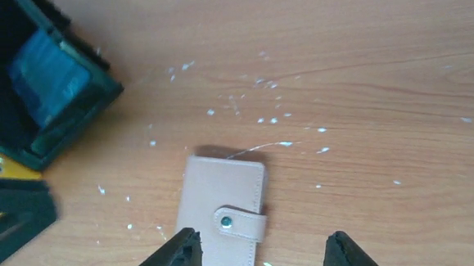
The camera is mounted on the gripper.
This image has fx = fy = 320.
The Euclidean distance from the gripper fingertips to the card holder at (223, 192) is 187mm.
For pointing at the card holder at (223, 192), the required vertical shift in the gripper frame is down.
